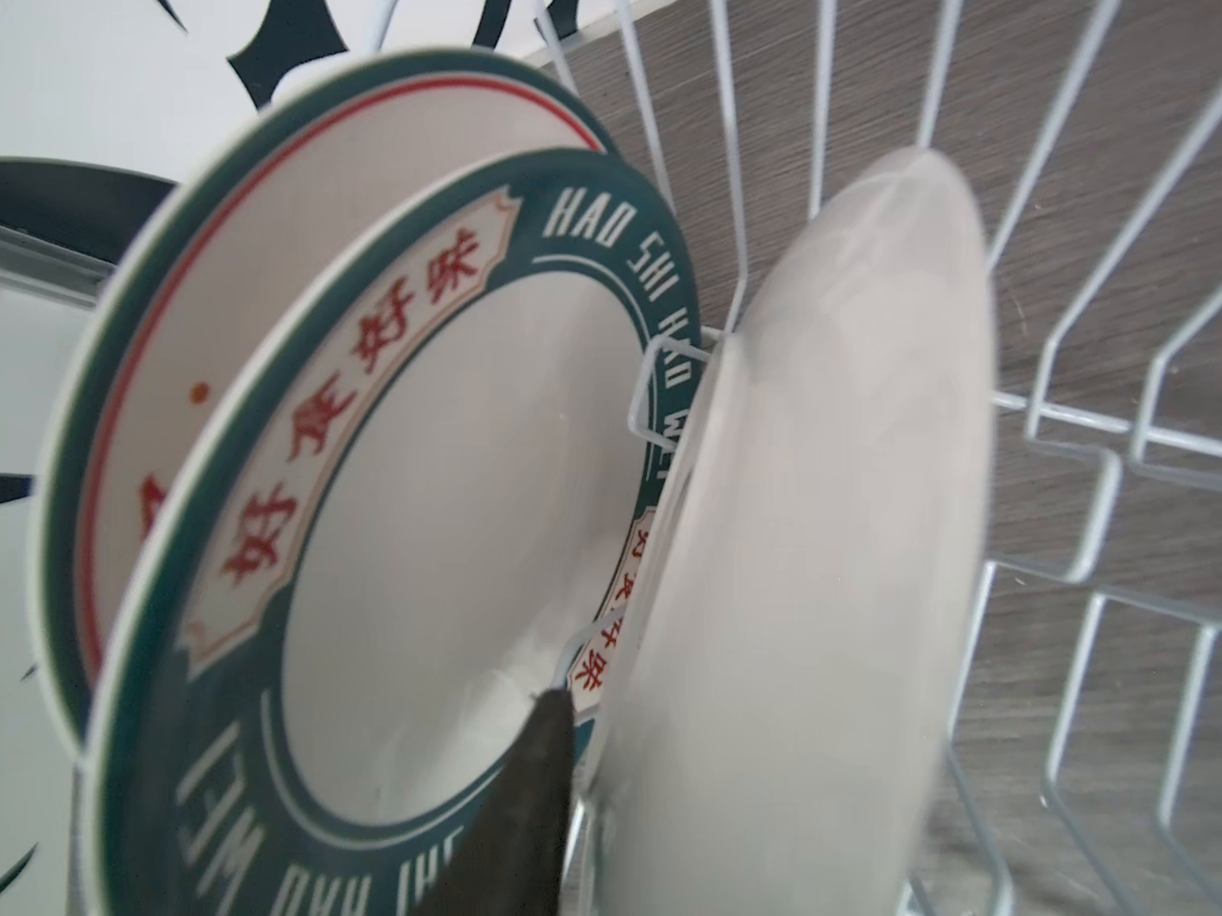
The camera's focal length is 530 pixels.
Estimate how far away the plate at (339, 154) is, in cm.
8.2
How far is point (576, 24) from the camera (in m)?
0.275
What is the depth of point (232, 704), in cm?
7.3
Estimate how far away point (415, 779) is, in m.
0.121
